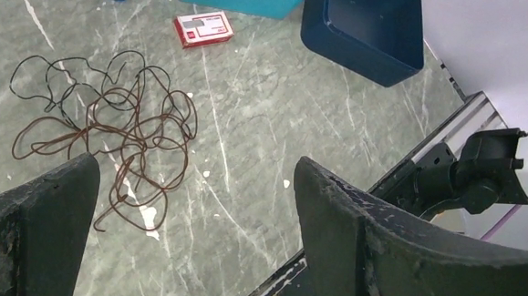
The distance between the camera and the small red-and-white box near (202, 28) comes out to 48.8 centimetres.
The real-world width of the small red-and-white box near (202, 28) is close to 4.1 centimetres.
